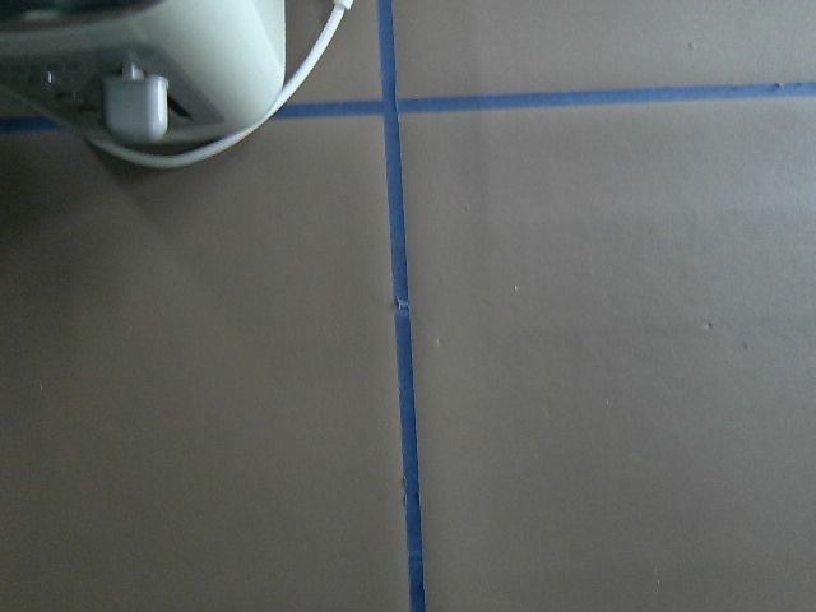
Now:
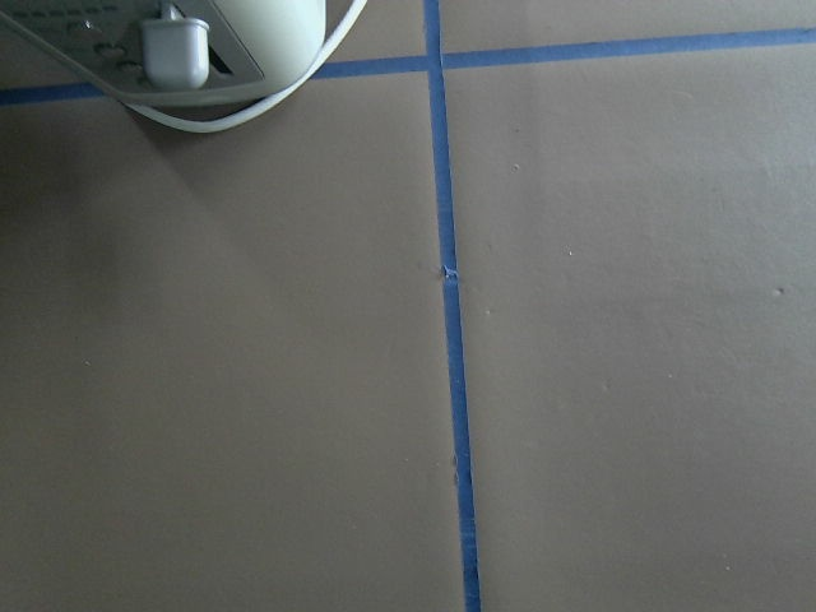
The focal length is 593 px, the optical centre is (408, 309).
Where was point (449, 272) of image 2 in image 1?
[401, 303]
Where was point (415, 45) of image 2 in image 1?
[371, 90]
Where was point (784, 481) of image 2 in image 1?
[711, 503]
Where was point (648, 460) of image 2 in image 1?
[586, 484]
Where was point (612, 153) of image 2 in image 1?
[556, 195]
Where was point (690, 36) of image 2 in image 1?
[628, 87]
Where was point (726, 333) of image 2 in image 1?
[659, 365]
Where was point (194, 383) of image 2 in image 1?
[152, 410]
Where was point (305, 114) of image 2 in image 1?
[264, 151]
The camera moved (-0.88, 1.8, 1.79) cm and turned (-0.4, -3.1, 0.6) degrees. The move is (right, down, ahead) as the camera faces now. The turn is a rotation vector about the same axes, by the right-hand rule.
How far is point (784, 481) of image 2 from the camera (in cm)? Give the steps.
Same point in image 1: (711, 503)
Lens distortion: small
With the camera's turn undone = (711, 503) rotated by (0.4, 3.1, -0.6) degrees = (754, 501)
Shift in x = 754 - 784 = -30 px
Pixels from centre = 754 - 408 = 346 px
Depth = (focal length * move right - pixels from centre * move ahead) / shift = (593 * (-0.88) - 346 * 1.79) / (-30) = (-521.84 - 619.34) / (-30) = -1141.18 / (-30) = 38.0 cm
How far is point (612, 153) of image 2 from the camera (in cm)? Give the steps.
Same point in image 1: (556, 195)
Lens distortion: small
With the camera's turn undone = (556, 195) rotated by (0.4, 3.1, -0.6) degrees = (590, 187)
Shift in y = 187 - 153 = 34 px
Pixels from centre = 187 - 309 = -122 px
Depth = (focal length * move down - pixels from centre * move ahead) / shift = (593 * 1.8 - (-122) * 1.79) / 34 = (1067.4 - (-218.38)) / 34 = 1285.78 / 34 = 37.8 cm
